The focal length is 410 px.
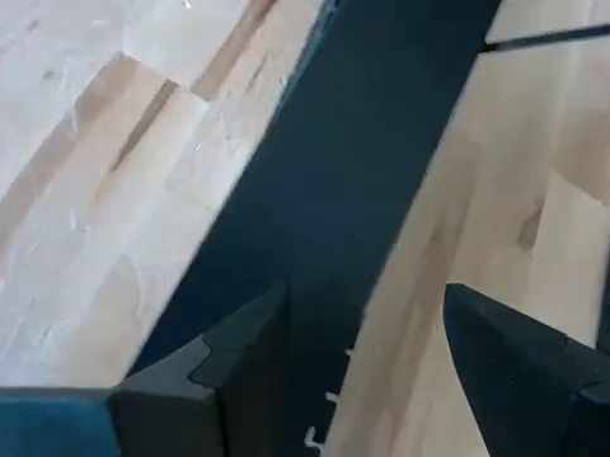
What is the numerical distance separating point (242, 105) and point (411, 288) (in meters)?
0.113

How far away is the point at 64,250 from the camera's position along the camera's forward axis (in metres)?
0.153

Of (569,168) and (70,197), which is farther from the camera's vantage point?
(569,168)

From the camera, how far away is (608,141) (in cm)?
25.1

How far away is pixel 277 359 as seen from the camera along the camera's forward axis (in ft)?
0.302

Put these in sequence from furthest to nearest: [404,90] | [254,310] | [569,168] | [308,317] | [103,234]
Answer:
[569,168], [103,234], [404,90], [308,317], [254,310]

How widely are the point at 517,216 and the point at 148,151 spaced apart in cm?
18.6

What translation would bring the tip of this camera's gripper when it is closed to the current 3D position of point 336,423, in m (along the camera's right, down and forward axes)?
(-0.003, 0.060, 0.058)

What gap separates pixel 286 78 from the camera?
7.63 inches

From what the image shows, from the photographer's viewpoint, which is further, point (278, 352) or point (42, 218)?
point (42, 218)

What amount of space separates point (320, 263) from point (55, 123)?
0.389 feet

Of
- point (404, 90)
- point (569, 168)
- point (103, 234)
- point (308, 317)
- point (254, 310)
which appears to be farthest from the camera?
point (569, 168)

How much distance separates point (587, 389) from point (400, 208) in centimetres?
8.0

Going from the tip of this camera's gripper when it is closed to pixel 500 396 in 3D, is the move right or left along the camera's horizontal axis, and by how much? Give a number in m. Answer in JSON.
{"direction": "right", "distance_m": 0.021}

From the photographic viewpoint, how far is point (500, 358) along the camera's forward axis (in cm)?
7.6

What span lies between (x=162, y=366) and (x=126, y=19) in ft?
0.545

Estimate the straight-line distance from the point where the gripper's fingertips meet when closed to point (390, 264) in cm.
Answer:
8.3

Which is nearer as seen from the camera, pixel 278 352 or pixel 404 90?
pixel 278 352

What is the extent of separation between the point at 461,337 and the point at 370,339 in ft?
0.293

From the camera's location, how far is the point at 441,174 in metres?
0.208

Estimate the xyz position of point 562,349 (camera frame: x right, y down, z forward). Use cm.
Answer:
(4.3, 2.0, 6.6)

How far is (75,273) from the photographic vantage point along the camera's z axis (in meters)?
0.152

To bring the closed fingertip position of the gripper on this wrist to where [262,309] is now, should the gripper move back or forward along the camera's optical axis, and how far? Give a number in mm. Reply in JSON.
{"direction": "back", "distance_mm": 20}

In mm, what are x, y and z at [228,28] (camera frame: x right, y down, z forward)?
(-35, -92, 191)

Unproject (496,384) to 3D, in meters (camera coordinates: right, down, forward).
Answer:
(0.037, 0.031, 0.078)

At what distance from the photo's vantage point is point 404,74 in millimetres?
139

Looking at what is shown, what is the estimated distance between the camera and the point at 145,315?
0.510ft
